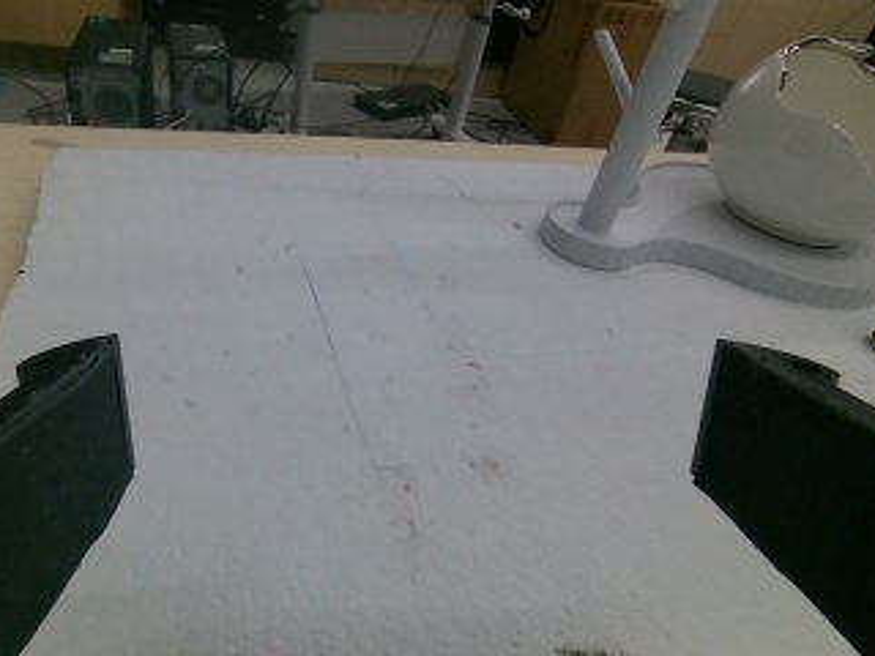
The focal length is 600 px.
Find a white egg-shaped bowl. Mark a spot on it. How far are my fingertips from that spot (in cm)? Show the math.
Where the fingertips would meet: pixel (404, 367), depth ≈ 11.4 cm
White egg-shaped bowl: pixel (821, 132), depth ≈ 32.6 cm
Forward = object depth − fingertip depth = 32.6 − 11.4 = 21.2 cm
Right of the fingertips ≈ 25.0 cm
Down from the fingertips ≈ -11.6 cm
Straight-line distance = √(forward² + right² + down²) = √(21.2² + 25.0² + (-11.6)²) = 34.8 cm
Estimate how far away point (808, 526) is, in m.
0.075
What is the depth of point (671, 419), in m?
0.253
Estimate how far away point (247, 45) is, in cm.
255.0
